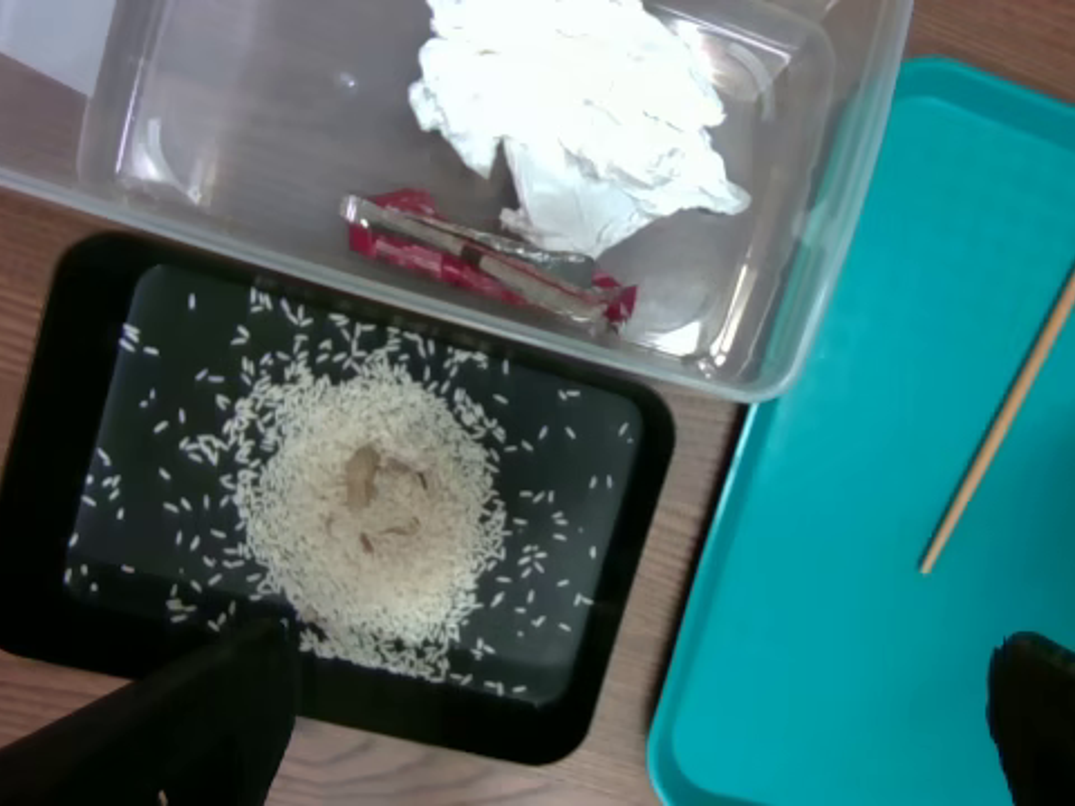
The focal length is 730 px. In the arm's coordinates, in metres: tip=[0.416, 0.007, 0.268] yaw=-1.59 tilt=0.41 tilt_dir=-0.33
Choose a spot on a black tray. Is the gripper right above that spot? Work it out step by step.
Black tray: pixel (70, 619)
Going straight down, the gripper lands at: (571, 437)
Gap right in the image: about -0.236 m
Gap up in the image: about -0.087 m
Image right, in the arm's axes = (cos(yaw), sin(yaw)) = (cos(-1.59), sin(-1.59)) = (-0.019, -1.000)
Image up, in the arm's axes = (-sin(yaw), cos(yaw)) = (1.000, -0.019)
Move = gap right * image right + gap up * image up = -0.236 * (-0.019, -1.000) + (-0.087) * (1.000, -0.019) = (-0.083, 0.238) m
Goal = tip + move = (0.416, 0.007) + (-0.083, 0.238) = (0.333, 0.245) m
Distance to move = sqrt((-0.083)^2 + 0.238^2) = 0.252 m
Lined up (within 0.02 m)? 0.252 >= 0.02, so no
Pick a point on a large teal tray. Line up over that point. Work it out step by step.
Large teal tray: pixel (820, 706)
Going straight down, the gripper lands at: (571, 437)
Gap right in the image: about 0.135 m
Gap up in the image: about -0.147 m
Image right, in the arm's axes = (cos(yaw), sin(yaw)) = (cos(-1.59), sin(-1.59)) = (-0.019, -1.000)
Image up, in the arm's axes = (-sin(yaw), cos(yaw)) = (1.000, -0.019)
Move = gap right * image right + gap up * image up = 0.135 * (-0.019, -1.000) + (-0.147) * (1.000, -0.019) = (-0.150, -0.132) m
Goal = tip + move = (0.416, 0.007) + (-0.150, -0.132) = (0.266, -0.125) m
Distance to move = sqrt((-0.150)^2 + (-0.132)^2) = 0.200 m
Lined up to begin with (within 0.02 m)? 0.200 >= 0.02, so no
